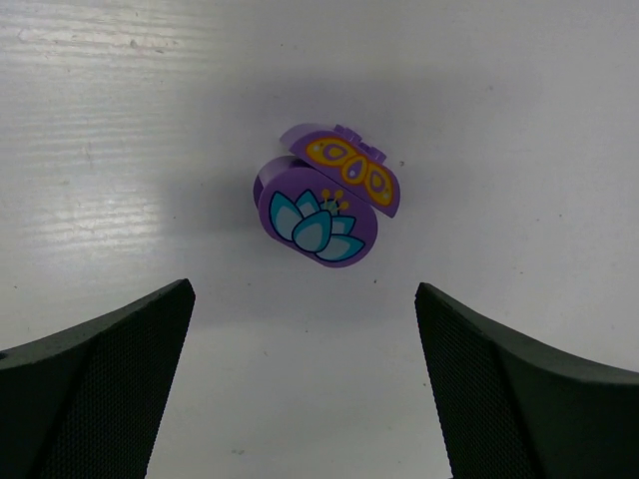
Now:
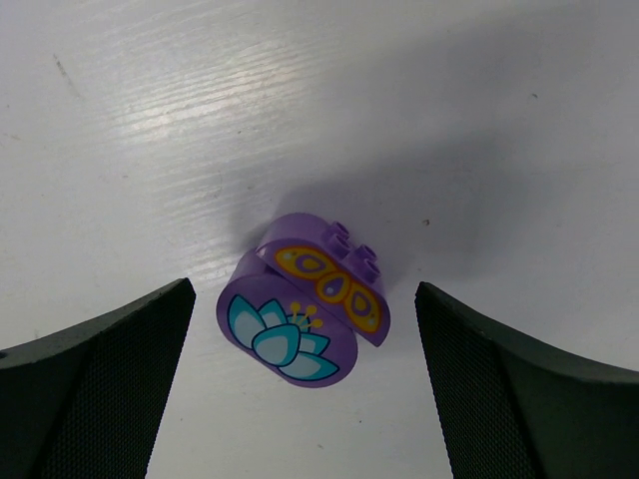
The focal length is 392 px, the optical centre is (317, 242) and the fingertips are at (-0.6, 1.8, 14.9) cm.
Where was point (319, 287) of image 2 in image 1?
[344, 172]
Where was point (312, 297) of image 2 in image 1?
[338, 182]
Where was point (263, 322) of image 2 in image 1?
[300, 213]
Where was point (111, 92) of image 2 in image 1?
out of view
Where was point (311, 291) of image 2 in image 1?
[337, 177]
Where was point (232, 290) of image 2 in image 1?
[271, 188]
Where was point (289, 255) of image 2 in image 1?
[317, 147]
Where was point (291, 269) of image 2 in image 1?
[320, 160]
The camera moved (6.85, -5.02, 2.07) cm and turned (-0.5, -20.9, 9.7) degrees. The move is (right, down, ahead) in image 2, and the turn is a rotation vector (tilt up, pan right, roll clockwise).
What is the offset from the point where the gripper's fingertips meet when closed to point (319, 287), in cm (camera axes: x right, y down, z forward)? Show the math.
Same point in image 1: (344, 172)
Lens distortion: small
Corrected for the turn = (344, 172) rotated by (0.5, 20.9, -9.7) degrees = (483, 145)
Shift in x = 483 - 319 = 164 px
Pixels from centre = 483 - 317 = 166 px
Depth = (focal length * move right - pixels from centre * move ahead) / shift = (392 * 6.85 - 166 * 2.07) / 164 = (2685.2 - 343.62) / 164 = 2341.58 / 164 = 14.3 cm
Right of the camera = (x - centre x) * depth / focal length = (319 - 317) * 14.3 / 392 = 0.1 cm
Down from the camera = (y - centre y) * depth / focal length = (287 - 242) * 14.3 / 392 = 1.6 cm
Offset = (right, down, depth) - fingertips = (0.1, 1.6, 14.3) - (-0.6, 1.8, 14.9) = (0.7, -0.2, -0.6) cm
Between the fingers? yes
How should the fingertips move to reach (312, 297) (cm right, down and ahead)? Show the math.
Same point in image 1: (338, 182)
Lens distortion: small
Corrected for the turn = (338, 182) rotated by (0.5, 20.9, -9.7) degrees = (478, 157)
Shift in x = 478 - 312 = 166 px
Pixels from centre = 478 - 317 = 161 px
Depth = (focal length * move right - pixels from centre * move ahead) / shift = (392 * 6.85 - 161 * 2.07) / 166 = (2685.2 - 333.27) / 166 = 2351.93 / 166 = 14.2 cm
Right of the camera = (x - centre x) * depth / focal length = (312 - 317) * 14.2 / 392 = -0.2 cm
Down from the camera = (y - centre y) * depth / focal length = (297 - 242) * 14.2 / 392 = 2.0 cm
Offset = (right, down, depth) - fingertips = (-0.2, 2.0, 14.2) - (-0.6, 1.8, 14.9) = (0.4, 0.2, -0.7) cm
Between the fingers? yes
